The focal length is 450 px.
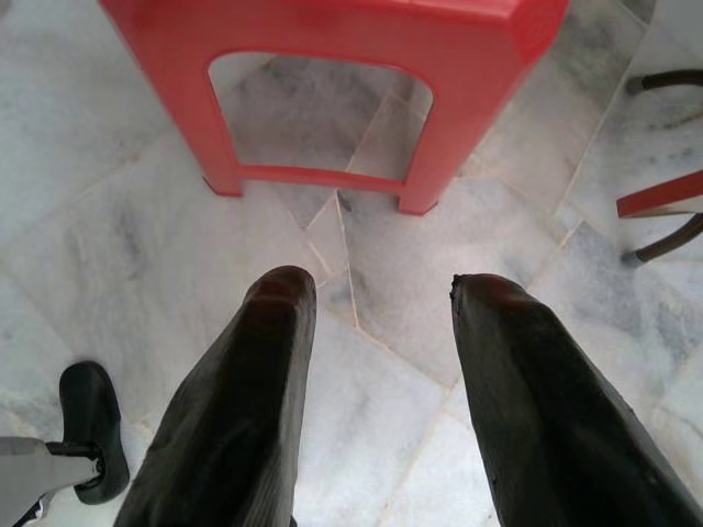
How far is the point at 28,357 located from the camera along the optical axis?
627 mm

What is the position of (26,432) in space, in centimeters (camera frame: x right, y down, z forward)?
(-45.3, 24.2, 62.0)

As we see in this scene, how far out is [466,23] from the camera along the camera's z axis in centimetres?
21.8

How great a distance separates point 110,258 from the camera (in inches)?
25.19

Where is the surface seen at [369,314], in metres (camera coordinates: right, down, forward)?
(0.026, 0.082, 0.656)

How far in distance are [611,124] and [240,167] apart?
56.9cm

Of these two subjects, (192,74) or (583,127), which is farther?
(583,127)

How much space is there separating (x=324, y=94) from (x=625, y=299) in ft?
1.82

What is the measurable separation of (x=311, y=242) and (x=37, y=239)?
392mm

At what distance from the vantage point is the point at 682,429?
0.68m

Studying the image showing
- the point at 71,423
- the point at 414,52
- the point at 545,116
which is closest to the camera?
the point at 414,52

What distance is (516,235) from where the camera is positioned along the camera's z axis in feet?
2.22

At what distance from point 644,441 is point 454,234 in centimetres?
62.6

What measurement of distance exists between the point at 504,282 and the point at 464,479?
65.7 centimetres

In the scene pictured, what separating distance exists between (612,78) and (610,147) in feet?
0.36

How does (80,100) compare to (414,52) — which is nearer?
(414,52)

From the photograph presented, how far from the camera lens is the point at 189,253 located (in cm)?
64.5

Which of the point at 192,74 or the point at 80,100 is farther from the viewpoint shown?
the point at 80,100

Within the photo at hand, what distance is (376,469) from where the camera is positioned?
2.111 feet

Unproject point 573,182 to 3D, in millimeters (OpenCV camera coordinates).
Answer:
(342, -117, 683)

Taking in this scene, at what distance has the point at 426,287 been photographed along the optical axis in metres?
0.66

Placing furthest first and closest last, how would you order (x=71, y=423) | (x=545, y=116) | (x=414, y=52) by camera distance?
(x=545, y=116)
(x=71, y=423)
(x=414, y=52)

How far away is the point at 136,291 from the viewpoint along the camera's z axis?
639 mm
